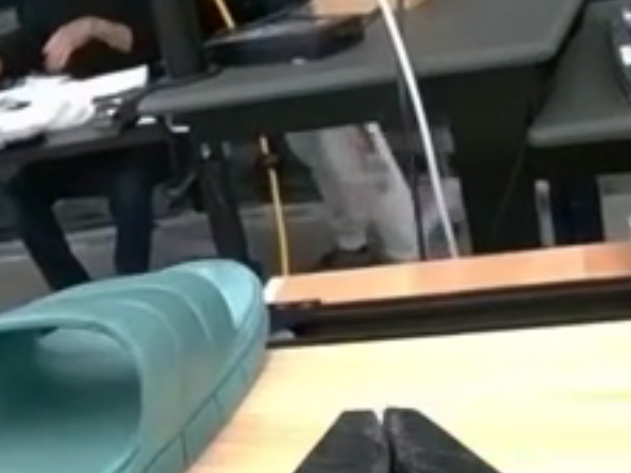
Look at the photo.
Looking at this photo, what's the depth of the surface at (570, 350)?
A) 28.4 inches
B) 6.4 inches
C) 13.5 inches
C) 13.5 inches
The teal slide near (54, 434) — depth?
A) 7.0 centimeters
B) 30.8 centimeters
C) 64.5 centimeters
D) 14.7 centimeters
B) 30.8 centimeters
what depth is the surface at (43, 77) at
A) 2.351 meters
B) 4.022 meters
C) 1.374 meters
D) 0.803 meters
A) 2.351 meters
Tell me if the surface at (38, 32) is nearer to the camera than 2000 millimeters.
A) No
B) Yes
A) No
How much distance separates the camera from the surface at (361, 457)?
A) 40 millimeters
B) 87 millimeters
B) 87 millimeters
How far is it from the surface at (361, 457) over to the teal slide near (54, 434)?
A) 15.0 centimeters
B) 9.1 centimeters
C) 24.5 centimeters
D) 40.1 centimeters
C) 24.5 centimeters
